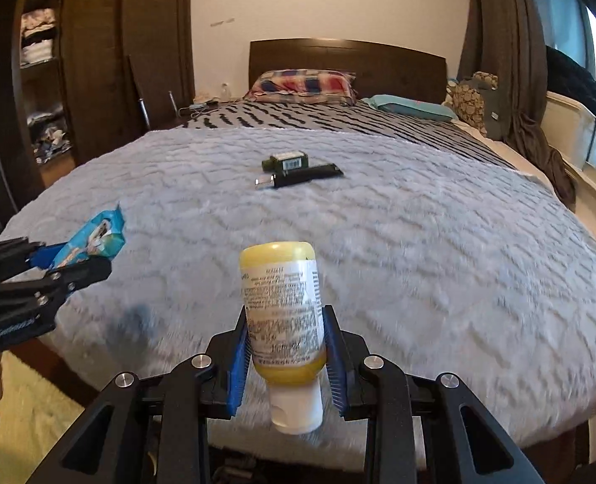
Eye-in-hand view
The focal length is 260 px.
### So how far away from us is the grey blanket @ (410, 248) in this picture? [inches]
The grey blanket @ (410, 248) sits about 10.2 in away.

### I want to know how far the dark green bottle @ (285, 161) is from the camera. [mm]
436 mm.

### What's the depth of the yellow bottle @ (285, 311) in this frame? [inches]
3.6 in.

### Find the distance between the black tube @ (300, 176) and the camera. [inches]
It's 15.7 in away.

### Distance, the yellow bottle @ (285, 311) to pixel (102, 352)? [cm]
The distance is about 20.1 cm.

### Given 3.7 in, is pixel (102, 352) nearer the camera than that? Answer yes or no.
no

